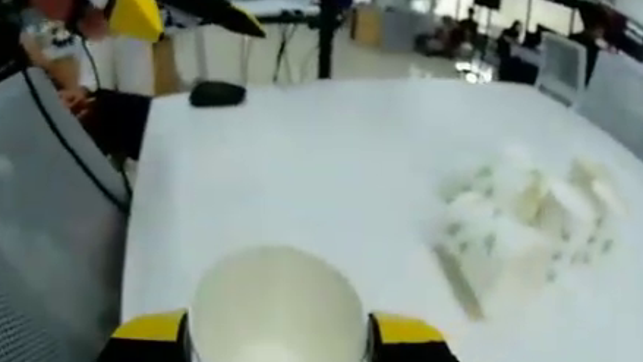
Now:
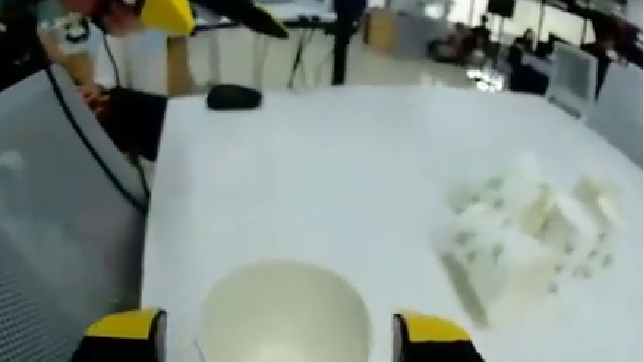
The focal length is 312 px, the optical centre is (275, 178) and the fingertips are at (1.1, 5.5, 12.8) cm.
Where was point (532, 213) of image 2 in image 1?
[525, 200]
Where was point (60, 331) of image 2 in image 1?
[50, 335]
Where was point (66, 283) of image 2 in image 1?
[52, 286]
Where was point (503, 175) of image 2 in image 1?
[492, 163]
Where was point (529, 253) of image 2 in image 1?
[523, 242]
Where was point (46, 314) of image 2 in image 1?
[34, 318]
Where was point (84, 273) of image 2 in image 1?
[69, 276]
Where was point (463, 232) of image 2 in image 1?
[454, 223]
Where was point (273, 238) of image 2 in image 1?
[256, 233]
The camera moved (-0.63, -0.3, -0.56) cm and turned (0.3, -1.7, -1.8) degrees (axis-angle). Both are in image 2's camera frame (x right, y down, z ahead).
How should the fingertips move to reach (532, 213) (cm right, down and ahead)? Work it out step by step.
Same point in image 1: (525, 200)
Lens distortion: too large to triangulate
Depth by eye: about 20.1 cm
Right of the camera: about 22.3 cm
Down from the camera: about 3.0 cm
From the fingertips = (right, down, depth) - fingertips = (22.3, 3.0, 20.1) - (1.1, 5.5, 12.8) = (21.2, -2.5, 7.3) cm
If I closed now, would that point be between the fingertips? no
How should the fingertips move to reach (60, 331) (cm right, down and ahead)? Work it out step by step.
Same point in image 1: (50, 335)
Lens distortion: too large to triangulate
Depth by eye: about 14.3 cm
Right of the camera: about -13.5 cm
Down from the camera: about 9.7 cm
From the fingertips = (right, down, depth) - fingertips = (-13.5, 9.7, 14.3) - (1.1, 5.5, 12.8) = (-14.6, 4.2, 1.5) cm
If I closed now, would that point be between the fingertips? no
